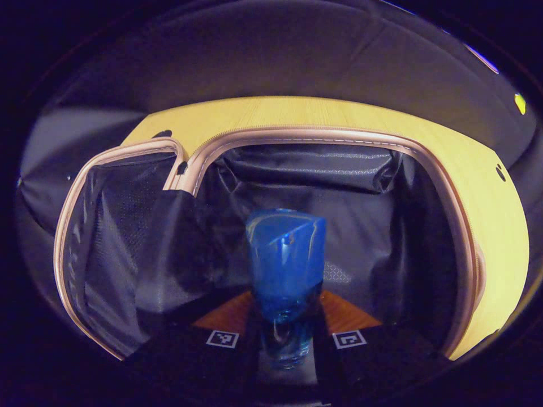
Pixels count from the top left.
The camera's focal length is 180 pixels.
| farther target (the spot at (238, 174), the spot at (292, 104)) | The spot at (292, 104) |
| the spot at (394, 102) depth from viewpoint | 0.252 metres |
| the spot at (193, 327) z-depth | 0.066 metres |
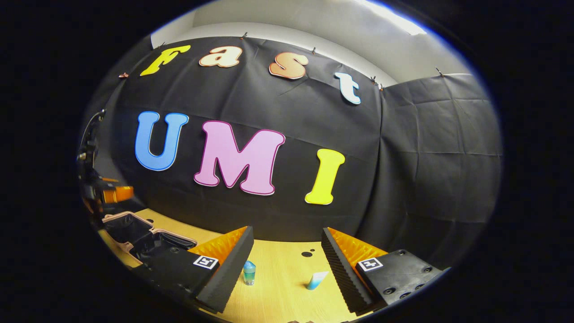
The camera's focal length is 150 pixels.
| farther target (the spot at (230, 65), the spot at (379, 88)) | The spot at (379, 88) |
| the spot at (197, 210) depth from viewpoint | 0.564 metres |
| the spot at (380, 112) z-depth | 0.840 metres |
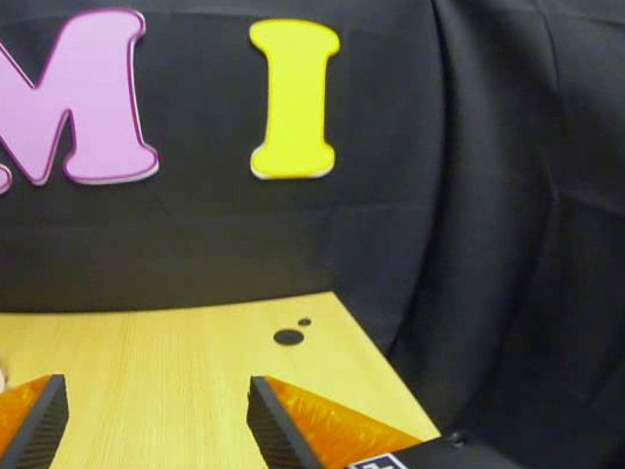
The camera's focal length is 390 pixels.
| farther target (the spot at (31, 2), the spot at (149, 300)) | The spot at (149, 300) |
| the spot at (86, 1) depth from viewpoint | 0.388 metres |
| the spot at (214, 417) z-depth | 0.468 metres |
